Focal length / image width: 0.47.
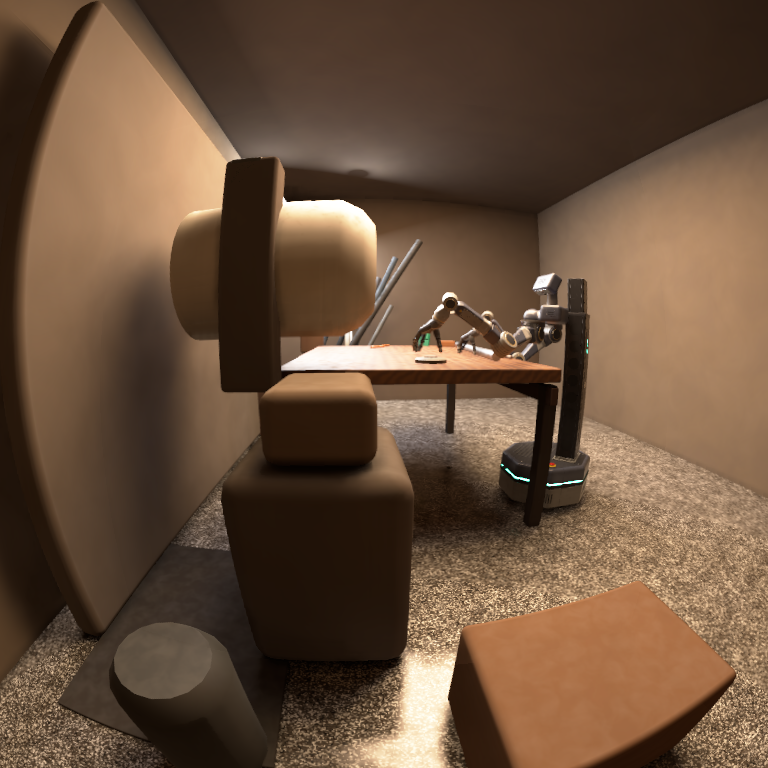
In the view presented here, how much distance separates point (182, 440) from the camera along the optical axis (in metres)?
1.55

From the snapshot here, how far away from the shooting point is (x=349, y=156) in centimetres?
302.4

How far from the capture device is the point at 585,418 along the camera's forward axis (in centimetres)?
360.6

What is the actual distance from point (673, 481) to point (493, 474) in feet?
4.30

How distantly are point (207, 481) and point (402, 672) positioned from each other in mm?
1492

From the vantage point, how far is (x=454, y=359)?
178.0cm

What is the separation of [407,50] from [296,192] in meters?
2.75

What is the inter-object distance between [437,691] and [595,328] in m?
3.75

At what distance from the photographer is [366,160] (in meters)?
3.13

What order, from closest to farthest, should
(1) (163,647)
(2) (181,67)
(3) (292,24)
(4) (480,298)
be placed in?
(1) (163,647)
(3) (292,24)
(2) (181,67)
(4) (480,298)

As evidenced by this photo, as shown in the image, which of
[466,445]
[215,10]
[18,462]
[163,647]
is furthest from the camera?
[466,445]

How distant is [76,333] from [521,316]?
4843 mm

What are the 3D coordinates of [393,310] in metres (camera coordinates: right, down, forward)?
(0.120, -0.931, 4.518)

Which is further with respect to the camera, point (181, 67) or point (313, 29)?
point (181, 67)

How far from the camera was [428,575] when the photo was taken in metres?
1.27

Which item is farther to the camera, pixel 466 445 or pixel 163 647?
pixel 466 445

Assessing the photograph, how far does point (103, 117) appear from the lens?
0.69 metres

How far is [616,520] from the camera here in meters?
1.52

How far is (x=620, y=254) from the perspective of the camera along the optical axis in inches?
113.60

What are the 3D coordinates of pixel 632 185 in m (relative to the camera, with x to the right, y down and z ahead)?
(2.362, -1.886, 2.502)

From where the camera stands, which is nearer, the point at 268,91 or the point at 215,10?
the point at 215,10

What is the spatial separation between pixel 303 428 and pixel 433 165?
3455 millimetres

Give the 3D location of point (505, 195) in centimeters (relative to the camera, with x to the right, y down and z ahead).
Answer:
(151.0, -234.3, 390.4)
